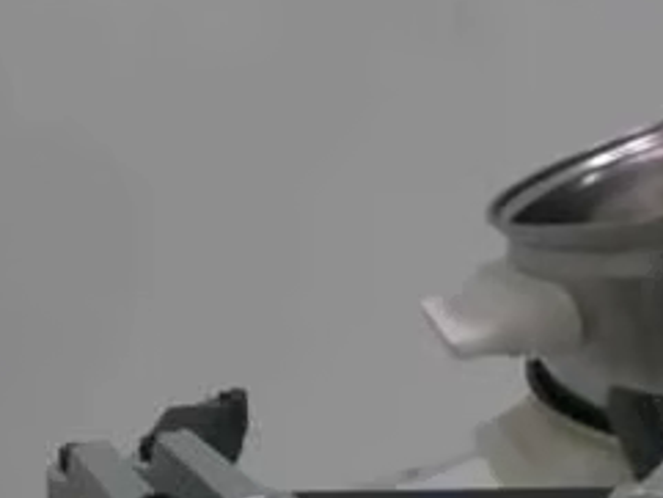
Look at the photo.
Less than 400 millimeters between the lens and point x=353, y=276? Write 1 for yes and 0 for no.
Answer: 0
What's the distance between point x=207, y=45 and point x=628, y=265?
Answer: 439 millimeters.
From where this photo was taken, how far away is point x=447, y=328?
Answer: 325 millimeters.
Could you work out the distance between point x=447, y=328 and point x=328, y=28?
Answer: 374 millimeters.
Give me the range from the camera to point x=628, y=265.
Answer: 271 millimeters.
Which is closer: point x=595, y=177, point x=328, y=28?
Answer: Point x=595, y=177.
Let me know the depth of point x=207, y=45.
Answer: 644 millimeters.
Point x=127, y=196 is how far from the camera?
Answer: 660 millimeters.
